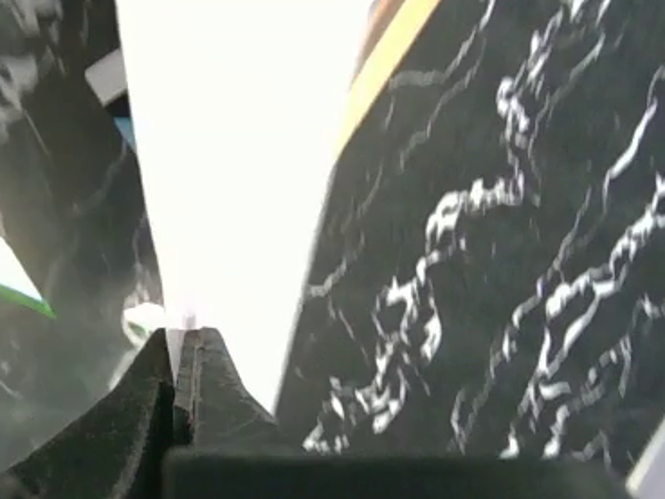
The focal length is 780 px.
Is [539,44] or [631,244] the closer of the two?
[539,44]

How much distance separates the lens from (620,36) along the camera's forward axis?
468 mm

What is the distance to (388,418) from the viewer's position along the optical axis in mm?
484

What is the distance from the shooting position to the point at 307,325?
1.442 ft

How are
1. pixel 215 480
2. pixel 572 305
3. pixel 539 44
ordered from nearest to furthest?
pixel 215 480 < pixel 539 44 < pixel 572 305

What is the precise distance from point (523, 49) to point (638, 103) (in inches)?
3.57

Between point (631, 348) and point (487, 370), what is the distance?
11.3cm

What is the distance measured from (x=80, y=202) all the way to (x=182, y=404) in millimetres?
288

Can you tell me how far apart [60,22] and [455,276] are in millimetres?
262

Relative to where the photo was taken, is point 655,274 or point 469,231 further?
point 655,274

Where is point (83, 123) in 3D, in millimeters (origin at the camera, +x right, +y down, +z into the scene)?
(-117, -59, 354)

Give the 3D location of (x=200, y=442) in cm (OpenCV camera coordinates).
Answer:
(-1.5, 2.2, 8.7)

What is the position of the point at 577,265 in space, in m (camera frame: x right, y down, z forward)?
(0.149, 0.010, 0.508)

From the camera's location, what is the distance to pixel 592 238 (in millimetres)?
507

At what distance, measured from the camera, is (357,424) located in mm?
475

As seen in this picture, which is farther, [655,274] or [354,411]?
[655,274]

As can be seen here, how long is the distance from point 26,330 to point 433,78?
24.8cm

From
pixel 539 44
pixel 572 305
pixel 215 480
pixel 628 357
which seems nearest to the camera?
pixel 215 480

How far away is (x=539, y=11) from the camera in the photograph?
0.44 meters

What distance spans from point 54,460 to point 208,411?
0.02 metres

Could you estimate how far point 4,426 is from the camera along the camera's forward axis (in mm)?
382

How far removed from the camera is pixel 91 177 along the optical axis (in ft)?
1.19

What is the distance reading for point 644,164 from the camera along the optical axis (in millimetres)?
505
